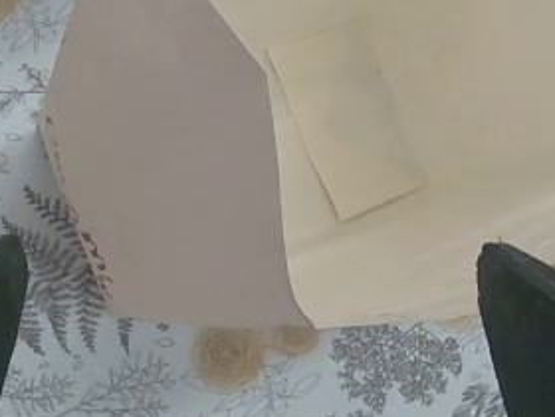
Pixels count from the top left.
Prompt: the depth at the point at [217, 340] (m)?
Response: Close to 0.429 metres.

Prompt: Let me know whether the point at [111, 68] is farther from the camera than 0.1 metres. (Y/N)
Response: Y

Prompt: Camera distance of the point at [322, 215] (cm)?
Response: Roughly 46.1 centimetres.

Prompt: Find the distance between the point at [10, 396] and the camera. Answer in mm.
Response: It's 389 millimetres away.

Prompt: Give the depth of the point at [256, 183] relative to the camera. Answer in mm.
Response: That's 190 millimetres.

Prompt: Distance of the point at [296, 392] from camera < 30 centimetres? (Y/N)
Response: N

